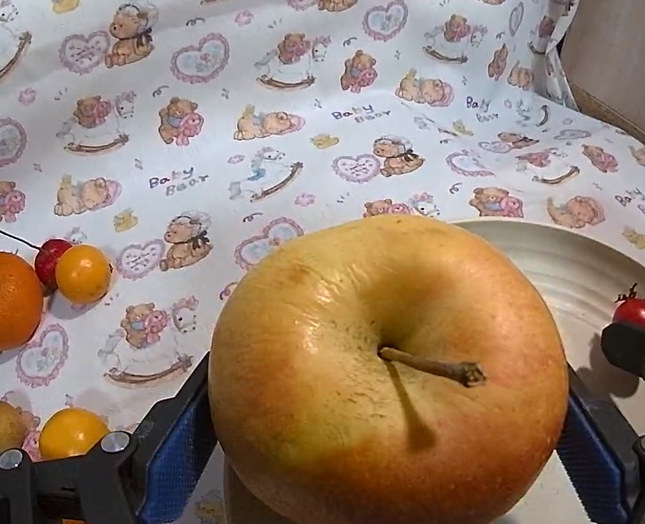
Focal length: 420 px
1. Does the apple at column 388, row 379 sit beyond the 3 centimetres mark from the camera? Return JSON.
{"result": true}
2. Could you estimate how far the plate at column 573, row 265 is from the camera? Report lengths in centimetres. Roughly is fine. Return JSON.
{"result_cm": 16}
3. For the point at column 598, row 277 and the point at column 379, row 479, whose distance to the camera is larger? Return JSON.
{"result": "point at column 598, row 277"}
